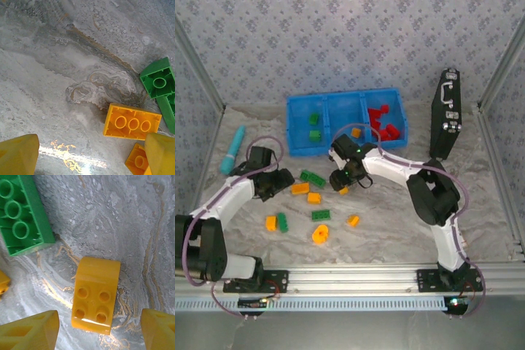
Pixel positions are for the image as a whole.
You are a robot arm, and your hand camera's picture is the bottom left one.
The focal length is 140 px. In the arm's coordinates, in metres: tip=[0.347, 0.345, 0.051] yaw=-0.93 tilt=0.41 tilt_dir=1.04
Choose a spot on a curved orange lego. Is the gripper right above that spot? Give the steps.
Curved orange lego: pixel (95, 295)
Spot straight below the gripper: (102, 310)
Gap right in the picture ≈ -0.006 m
Gap up in the picture ≈ 0.011 m
Picture right, in the arm's axes = (cos(yaw), sin(yaw)) = (cos(-0.93), sin(-0.93)) = (0.598, -0.802)
Picture up, in the arm's axes = (-sin(yaw), cos(yaw)) = (0.802, 0.598)
Move = gap right × picture right + gap up × picture up = -0.006 × (0.598, -0.802) + 0.011 × (0.802, 0.598) = (0.005, 0.011) m
Goal = tip + move = (0.347, 0.345) + (0.005, 0.011) = (0.352, 0.356) m
Distance to move = √(0.005² + 0.011²) = 0.012 m
Lined up (within 0.02 m)? 0.012 < 0.02, so yes
